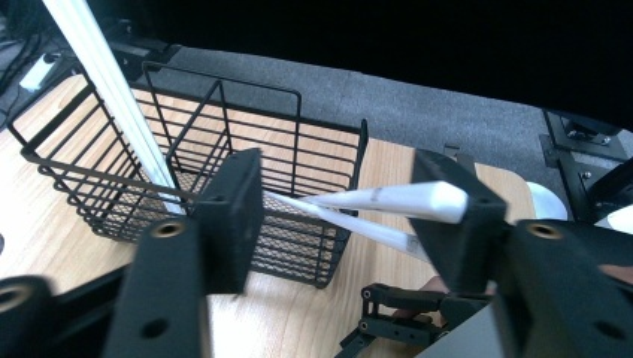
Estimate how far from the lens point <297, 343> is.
Approximately 25.9 cm.
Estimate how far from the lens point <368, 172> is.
Approximately 37.3 cm.
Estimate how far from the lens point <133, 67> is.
Approximately 150.7 cm.
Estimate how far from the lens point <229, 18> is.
Approximately 110.8 cm.
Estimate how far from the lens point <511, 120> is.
Approximately 144.9 cm.
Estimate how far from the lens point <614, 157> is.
Approximately 132.6 cm.
